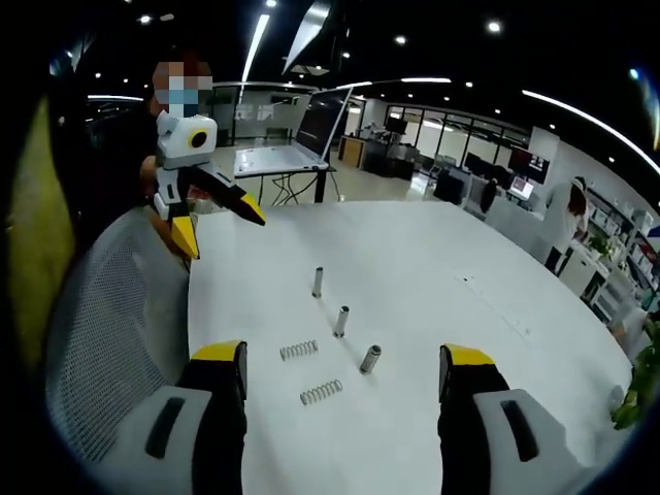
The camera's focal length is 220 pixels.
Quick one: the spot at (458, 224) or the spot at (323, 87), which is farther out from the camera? the spot at (323, 87)
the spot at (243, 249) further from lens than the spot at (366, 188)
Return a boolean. false
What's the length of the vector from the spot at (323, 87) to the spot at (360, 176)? 2966 mm
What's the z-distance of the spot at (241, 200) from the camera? 258 mm
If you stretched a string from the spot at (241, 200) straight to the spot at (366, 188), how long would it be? 3740 mm
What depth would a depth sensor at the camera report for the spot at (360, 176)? 4499 mm
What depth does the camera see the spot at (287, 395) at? 216 mm
